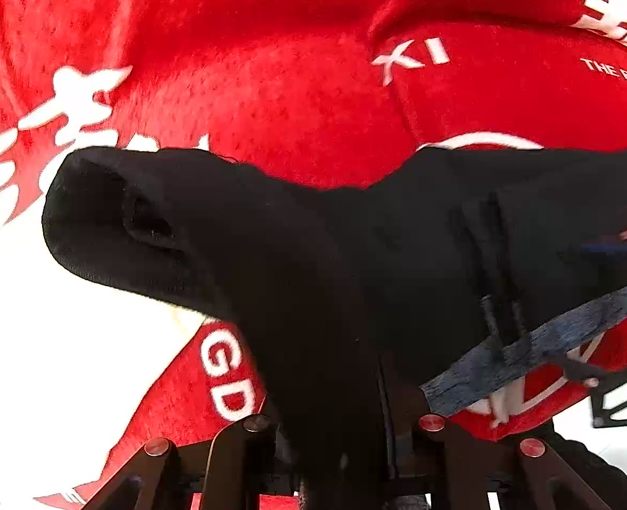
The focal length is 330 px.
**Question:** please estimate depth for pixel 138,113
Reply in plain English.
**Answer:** Maybe 321mm.

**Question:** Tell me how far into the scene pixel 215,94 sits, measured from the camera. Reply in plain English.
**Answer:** Around 323mm.

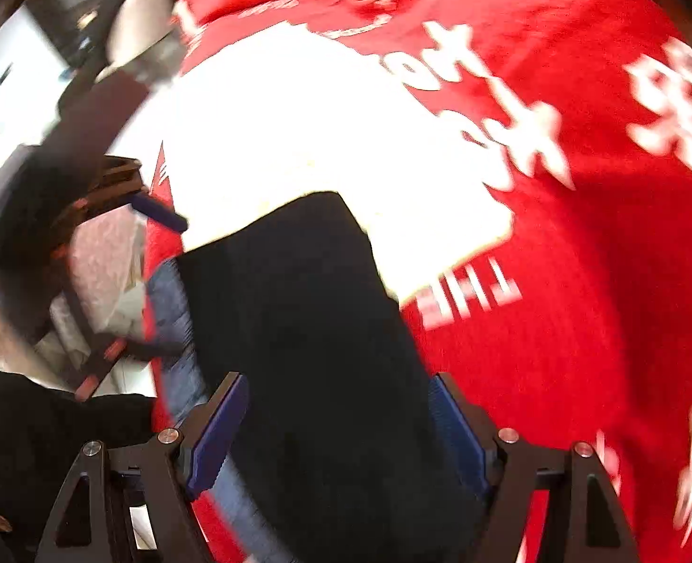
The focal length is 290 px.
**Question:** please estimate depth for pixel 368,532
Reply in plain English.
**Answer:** Maybe 160mm.

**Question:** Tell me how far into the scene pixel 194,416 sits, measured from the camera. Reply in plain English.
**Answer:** Around 79mm.

